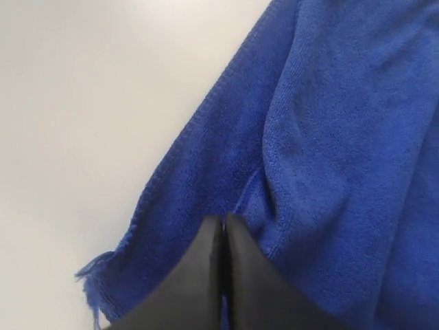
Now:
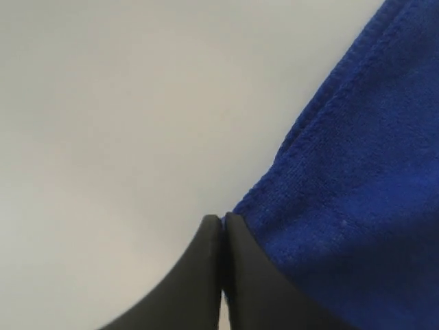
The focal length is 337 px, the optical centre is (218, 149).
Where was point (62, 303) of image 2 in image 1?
out of view
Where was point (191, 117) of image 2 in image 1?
[57, 186]
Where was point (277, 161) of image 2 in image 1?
[134, 222]
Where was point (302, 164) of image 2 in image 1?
[155, 224]
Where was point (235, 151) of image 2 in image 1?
[98, 215]
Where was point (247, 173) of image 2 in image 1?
[109, 235]
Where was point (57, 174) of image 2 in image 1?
out of view
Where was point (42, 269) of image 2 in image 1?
out of view
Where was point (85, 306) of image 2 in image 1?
out of view
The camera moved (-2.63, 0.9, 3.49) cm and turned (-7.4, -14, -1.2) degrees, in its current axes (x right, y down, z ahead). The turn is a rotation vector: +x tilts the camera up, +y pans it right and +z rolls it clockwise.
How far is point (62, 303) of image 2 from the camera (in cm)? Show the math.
Match in image 1: out of view, so can't triangulate
Estimated depth ≈ 15.8 cm
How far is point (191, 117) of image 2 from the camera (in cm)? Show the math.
Match in image 1: (57, 186)
Lens distortion: small
Without the rotation = (57, 186) rotated by (7.4, 14, 1.2) degrees = (150, 139)
Disparity in x = 150 - 191 = -41 px
Pixels from centre = 150 - 218 = -68 px
Depth = (focal length * move right - pixels from centre * move ahead) / disparity = (337 * (-2.63) - (-68) * 3.49) / (-41) = (-886.31 - (-237.32)) / (-41) = -648.99 / (-41) = 15.8 cm
